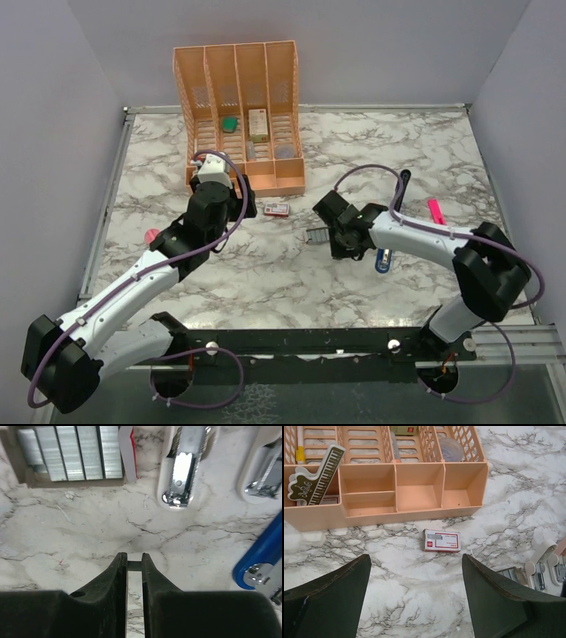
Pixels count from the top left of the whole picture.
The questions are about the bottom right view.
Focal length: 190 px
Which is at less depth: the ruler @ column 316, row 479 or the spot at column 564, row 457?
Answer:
It's the ruler @ column 316, row 479.
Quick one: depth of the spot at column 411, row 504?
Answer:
It's about 13.7 inches away.
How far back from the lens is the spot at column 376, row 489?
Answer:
Depth: 13.1 inches.
